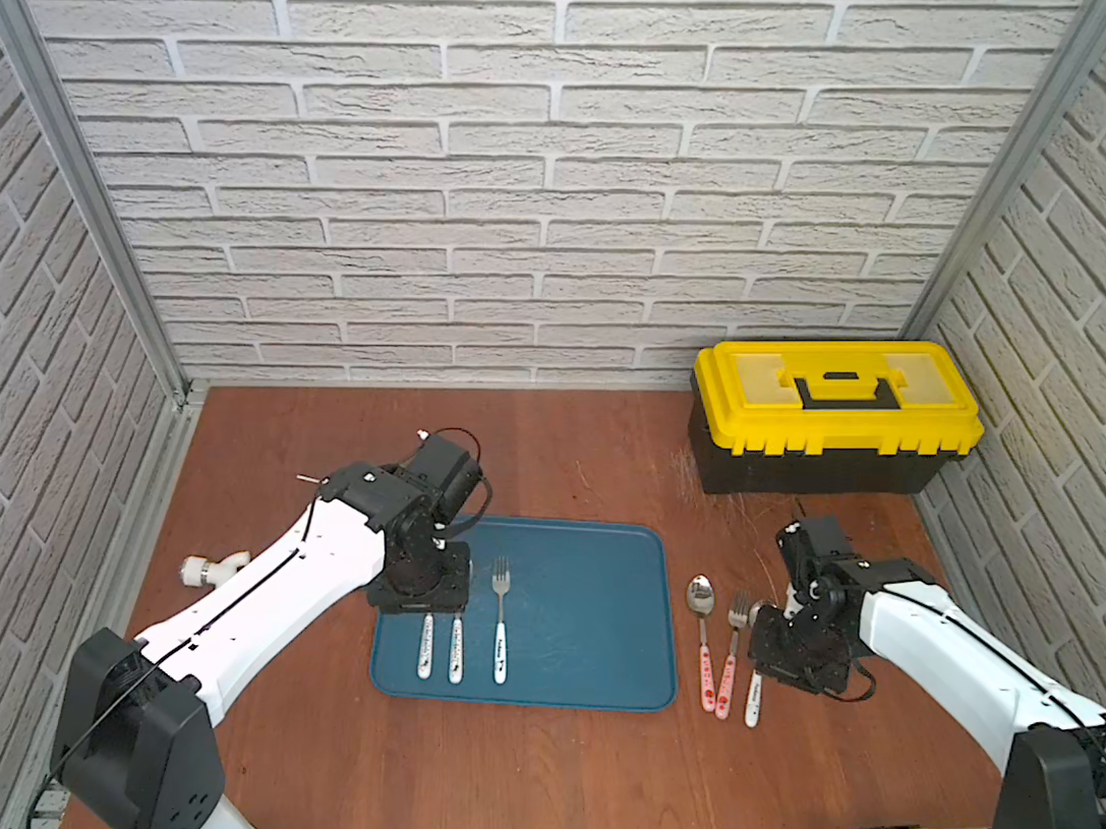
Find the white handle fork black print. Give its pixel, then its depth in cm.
(501, 579), 99.6 cm
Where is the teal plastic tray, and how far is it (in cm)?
(589, 603), 97.8 cm
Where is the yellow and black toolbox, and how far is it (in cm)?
(766, 418), 97.7 cm
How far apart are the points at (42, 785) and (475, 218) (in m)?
0.838
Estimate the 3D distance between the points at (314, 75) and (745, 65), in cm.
51.0
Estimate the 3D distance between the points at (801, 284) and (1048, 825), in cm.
85.2
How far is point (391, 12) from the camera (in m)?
0.823
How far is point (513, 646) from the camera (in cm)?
92.4
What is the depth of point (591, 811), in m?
0.823
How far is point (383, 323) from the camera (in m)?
1.170
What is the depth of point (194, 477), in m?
1.118
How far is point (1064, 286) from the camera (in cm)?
87.1
